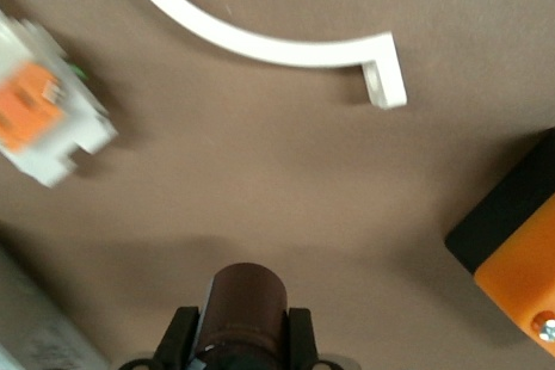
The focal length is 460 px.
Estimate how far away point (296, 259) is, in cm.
20.2
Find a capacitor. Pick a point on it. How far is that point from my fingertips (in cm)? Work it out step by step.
Where the fingertips would meet: at (242, 351), depth ≈ 16.4 cm
Capacitor: at (240, 344), depth ≈ 12.3 cm
Forward = object depth − fingertip depth = 12.3 − 16.4 = -4.1 cm
Right of the fingertips ≈ 0.2 cm
Down from the fingertips ≈ -1.7 cm
Distance = √(forward² + right² + down²) = √((-4.1)² + 0.2² + (-1.7)²) = 4.4 cm
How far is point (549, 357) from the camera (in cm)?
22.1
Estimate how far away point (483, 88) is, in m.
0.183
